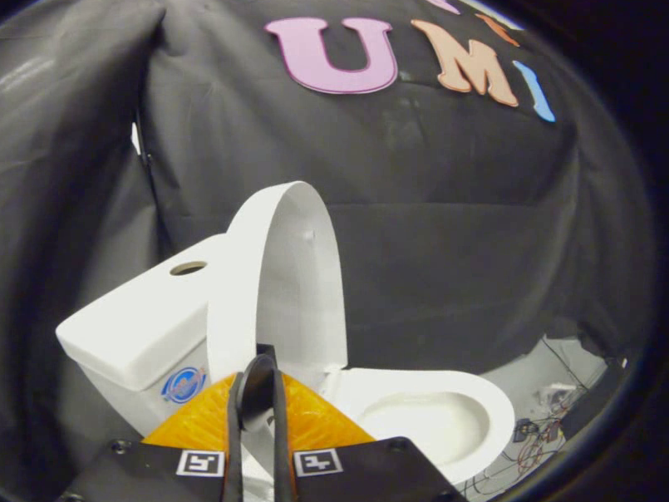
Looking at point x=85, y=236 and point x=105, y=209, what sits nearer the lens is point x=85, y=236.
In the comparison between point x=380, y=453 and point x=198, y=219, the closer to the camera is point x=380, y=453.
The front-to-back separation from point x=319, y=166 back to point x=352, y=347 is 6.3 inches.
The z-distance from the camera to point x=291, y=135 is 22.4 inches.
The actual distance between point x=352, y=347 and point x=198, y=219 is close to 23.4 inches.
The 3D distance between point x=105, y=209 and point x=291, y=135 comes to 17.3 inches.
